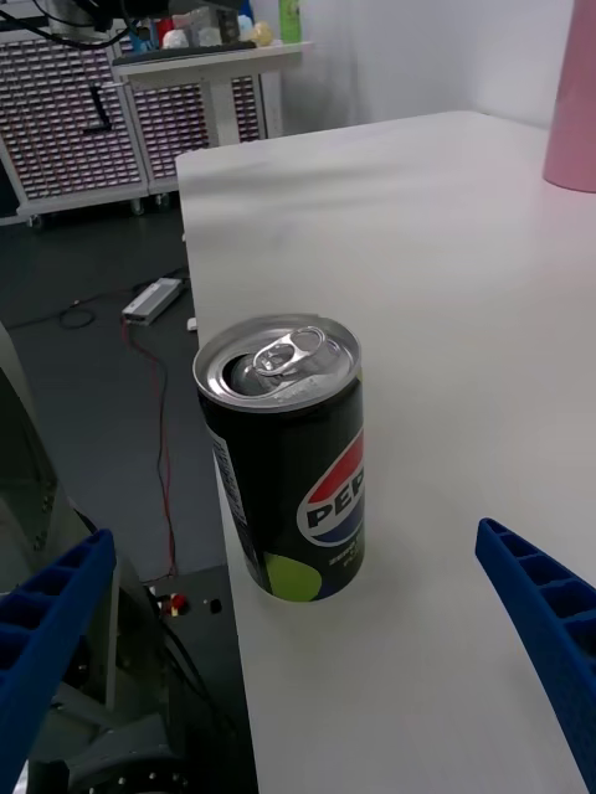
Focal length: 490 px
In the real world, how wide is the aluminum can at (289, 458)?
4.9 cm.
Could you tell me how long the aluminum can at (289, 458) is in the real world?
11.2 cm.
